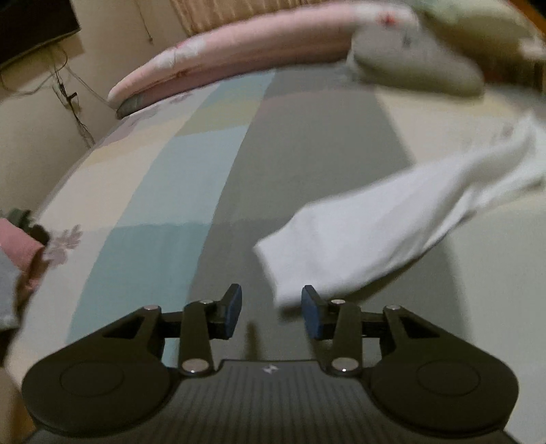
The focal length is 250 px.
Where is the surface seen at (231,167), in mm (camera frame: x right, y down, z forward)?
(-59, -91, 360)

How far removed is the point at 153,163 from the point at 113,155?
0.721 ft

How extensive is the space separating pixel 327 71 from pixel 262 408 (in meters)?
0.764

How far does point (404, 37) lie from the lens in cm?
47.4

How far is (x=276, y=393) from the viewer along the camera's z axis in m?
0.050

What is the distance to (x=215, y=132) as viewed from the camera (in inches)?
18.36

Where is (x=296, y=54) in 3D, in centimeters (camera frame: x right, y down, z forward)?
(7.2, -51.2, 61.2)

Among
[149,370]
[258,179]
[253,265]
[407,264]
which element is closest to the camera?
[149,370]

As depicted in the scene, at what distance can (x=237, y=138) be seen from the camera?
0.425 m

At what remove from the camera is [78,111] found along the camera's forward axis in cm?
109.9

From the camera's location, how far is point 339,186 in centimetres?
28.8

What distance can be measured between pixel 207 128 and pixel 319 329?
1.611 ft

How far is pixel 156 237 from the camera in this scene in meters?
0.288

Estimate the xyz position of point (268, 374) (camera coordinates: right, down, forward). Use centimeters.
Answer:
(-0.1, 3.6, 5.7)

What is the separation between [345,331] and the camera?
78 millimetres

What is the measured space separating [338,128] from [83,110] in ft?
5.216

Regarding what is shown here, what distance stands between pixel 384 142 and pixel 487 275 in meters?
0.244

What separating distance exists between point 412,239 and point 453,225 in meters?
0.068

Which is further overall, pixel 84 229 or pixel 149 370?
pixel 84 229

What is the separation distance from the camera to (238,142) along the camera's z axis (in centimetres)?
41.2

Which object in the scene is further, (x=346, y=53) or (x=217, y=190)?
(x=346, y=53)

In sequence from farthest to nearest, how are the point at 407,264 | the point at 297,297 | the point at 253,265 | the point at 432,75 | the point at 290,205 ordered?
the point at 432,75
the point at 290,205
the point at 253,265
the point at 407,264
the point at 297,297
